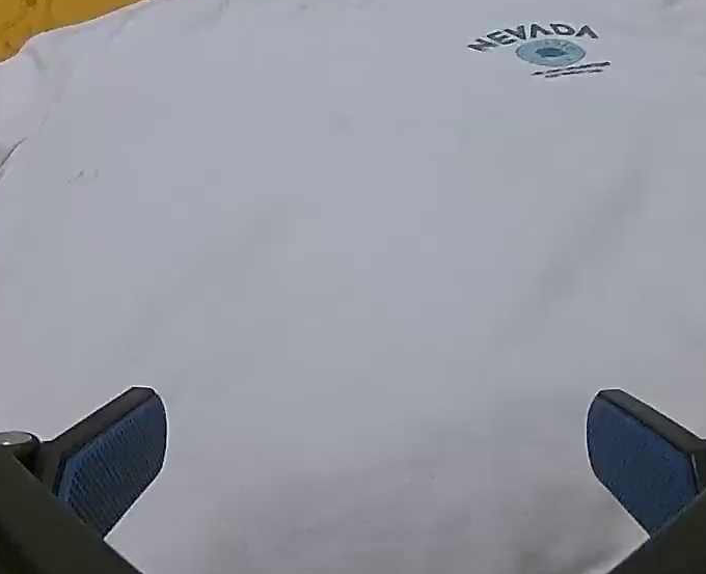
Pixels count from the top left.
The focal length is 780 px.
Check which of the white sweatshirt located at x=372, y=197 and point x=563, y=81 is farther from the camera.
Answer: point x=563, y=81
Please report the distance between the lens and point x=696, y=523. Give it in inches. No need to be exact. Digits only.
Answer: 3
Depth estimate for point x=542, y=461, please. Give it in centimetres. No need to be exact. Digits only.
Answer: 24
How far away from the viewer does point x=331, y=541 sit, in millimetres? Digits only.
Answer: 225
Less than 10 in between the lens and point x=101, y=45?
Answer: No
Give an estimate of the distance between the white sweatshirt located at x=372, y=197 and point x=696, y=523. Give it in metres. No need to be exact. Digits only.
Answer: 0.28
